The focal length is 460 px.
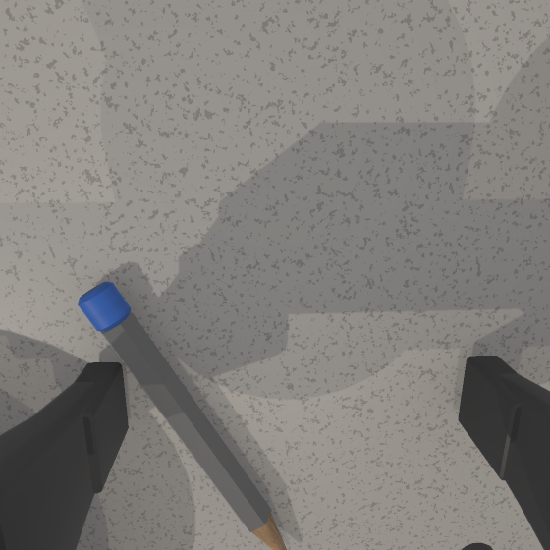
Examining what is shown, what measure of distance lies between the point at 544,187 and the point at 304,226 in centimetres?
5.4

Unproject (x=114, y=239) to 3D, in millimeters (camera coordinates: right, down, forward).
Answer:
(-35, -8, 100)

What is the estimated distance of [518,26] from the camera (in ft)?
0.303

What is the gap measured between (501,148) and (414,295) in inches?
1.45

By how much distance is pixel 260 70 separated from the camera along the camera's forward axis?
0.092m

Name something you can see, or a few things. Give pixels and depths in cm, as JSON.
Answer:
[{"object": "pencil", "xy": [179, 409], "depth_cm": 10.3}]

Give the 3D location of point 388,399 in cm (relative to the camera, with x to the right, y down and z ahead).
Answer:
(2.9, 3.1, 11.5)

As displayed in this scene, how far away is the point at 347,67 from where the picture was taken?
0.304 ft

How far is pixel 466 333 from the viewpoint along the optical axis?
11.1 centimetres

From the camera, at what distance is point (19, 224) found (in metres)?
0.097

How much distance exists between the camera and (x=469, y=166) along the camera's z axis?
0.327ft

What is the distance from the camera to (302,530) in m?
0.124

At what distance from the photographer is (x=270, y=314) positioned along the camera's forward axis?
0.106 m
